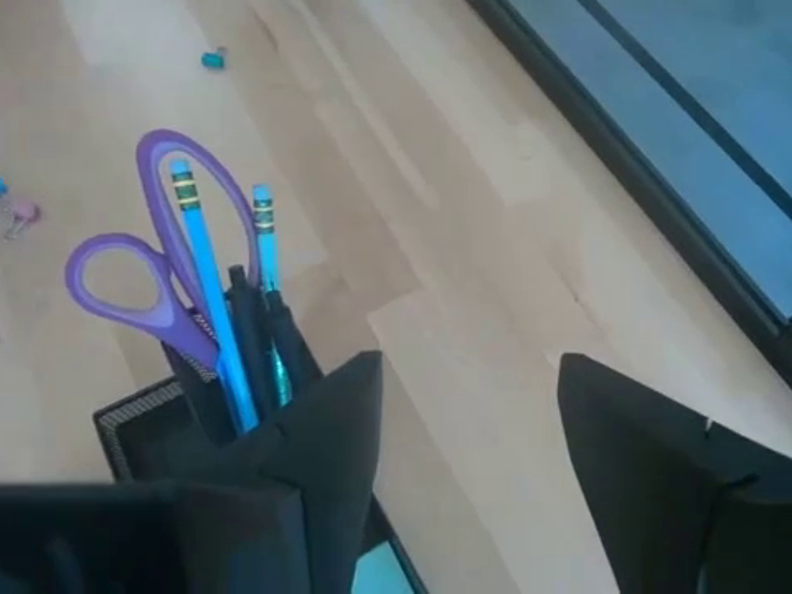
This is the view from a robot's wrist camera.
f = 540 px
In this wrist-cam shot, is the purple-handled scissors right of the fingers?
no
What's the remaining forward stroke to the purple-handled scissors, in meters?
approximately 0.104 m
